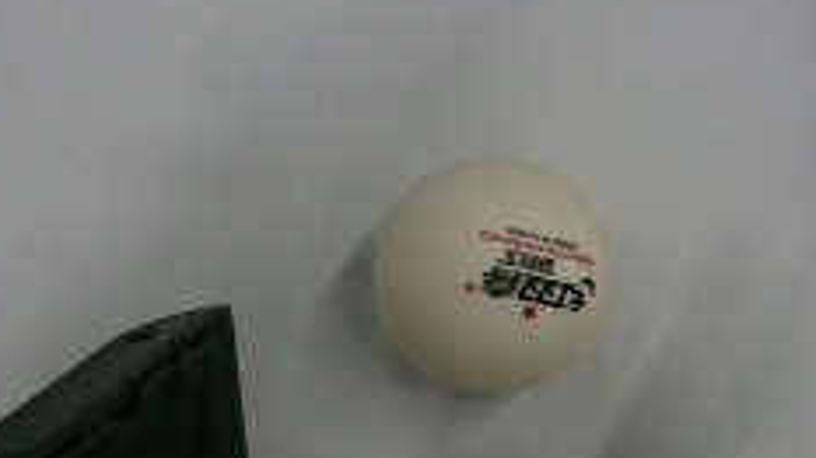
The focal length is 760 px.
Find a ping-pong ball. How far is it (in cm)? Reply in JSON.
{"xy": [492, 260], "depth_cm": 11.2}
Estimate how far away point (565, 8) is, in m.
0.169
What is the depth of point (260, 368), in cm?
14.3
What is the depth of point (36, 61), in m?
0.153
